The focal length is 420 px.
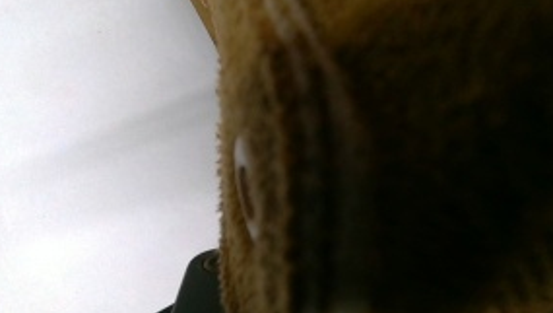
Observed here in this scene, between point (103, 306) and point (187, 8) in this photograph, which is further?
point (103, 306)

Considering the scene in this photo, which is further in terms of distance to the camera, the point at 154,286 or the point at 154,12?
the point at 154,286

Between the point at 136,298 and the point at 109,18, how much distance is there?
118mm

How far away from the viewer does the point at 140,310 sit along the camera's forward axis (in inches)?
7.39

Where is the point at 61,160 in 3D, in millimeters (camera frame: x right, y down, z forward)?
(-88, 2, 174)

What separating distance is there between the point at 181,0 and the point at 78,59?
0.151ft

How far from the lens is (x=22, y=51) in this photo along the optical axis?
16.5 centimetres

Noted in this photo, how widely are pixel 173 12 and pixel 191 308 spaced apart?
0.405 ft

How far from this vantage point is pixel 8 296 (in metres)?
0.187

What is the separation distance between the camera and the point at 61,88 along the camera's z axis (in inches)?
6.62

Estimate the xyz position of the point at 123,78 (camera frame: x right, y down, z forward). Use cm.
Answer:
(-6.0, -3.0, 16.7)

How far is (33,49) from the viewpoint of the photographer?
0.165m

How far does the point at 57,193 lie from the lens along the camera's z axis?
0.176 metres

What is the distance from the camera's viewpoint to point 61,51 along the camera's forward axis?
0.165 meters

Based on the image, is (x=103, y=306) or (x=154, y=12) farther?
(x=103, y=306)

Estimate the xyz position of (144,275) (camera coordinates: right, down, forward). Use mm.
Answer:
(-58, 52, 184)

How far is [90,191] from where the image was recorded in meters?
0.176

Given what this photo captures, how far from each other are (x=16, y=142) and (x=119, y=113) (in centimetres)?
4.4

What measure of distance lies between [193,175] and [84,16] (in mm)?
73

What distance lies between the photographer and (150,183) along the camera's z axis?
6.92 inches

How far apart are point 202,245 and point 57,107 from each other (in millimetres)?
81
